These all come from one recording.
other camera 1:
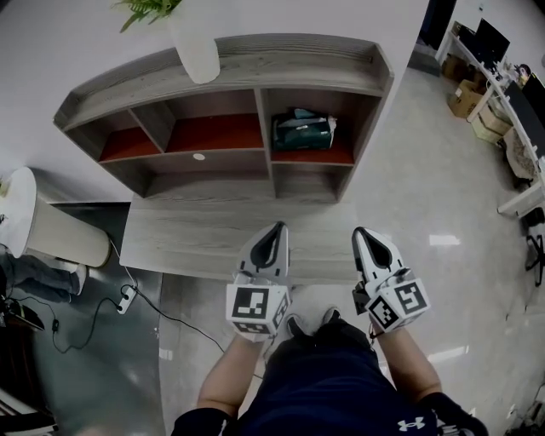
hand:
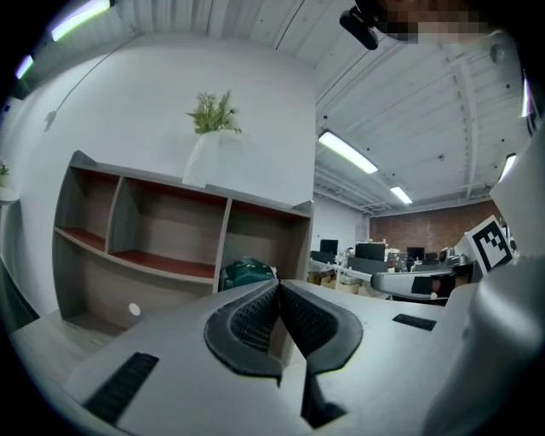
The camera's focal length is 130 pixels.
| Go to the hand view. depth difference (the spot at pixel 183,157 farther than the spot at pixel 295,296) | 0.29 m |
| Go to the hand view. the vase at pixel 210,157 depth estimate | 0.33 m |
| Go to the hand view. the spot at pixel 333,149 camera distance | 1.53 m |
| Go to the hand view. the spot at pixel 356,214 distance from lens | 4.46 m |
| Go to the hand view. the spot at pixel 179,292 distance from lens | 0.32 m |
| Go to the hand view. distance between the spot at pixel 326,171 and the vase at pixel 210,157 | 2.79 m |
